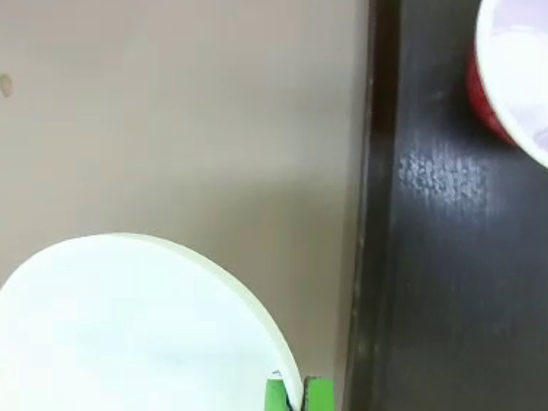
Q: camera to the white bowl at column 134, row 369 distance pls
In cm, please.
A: 15.0 centimetres, roughly.
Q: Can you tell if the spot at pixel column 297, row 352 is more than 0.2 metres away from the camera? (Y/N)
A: Y
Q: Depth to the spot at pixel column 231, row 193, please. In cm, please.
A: 31.0 centimetres.
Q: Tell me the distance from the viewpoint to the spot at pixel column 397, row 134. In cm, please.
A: Somewhere near 29.3 centimetres.
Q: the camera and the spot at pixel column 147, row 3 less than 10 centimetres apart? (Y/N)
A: N
